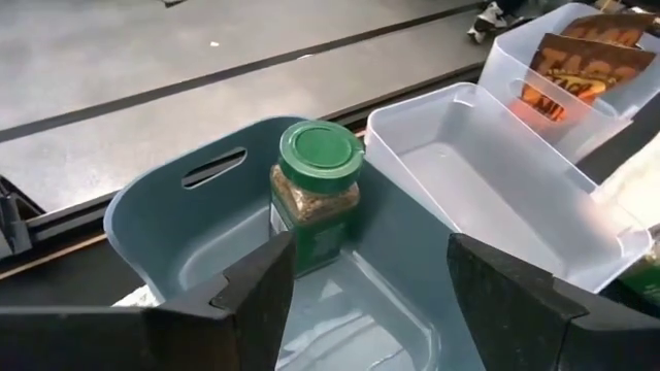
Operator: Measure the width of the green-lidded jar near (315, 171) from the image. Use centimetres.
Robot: 5.0 cm
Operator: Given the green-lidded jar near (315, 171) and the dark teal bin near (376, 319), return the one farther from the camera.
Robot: the dark teal bin
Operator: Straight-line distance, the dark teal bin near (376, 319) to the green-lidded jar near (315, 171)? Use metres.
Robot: 0.127 m
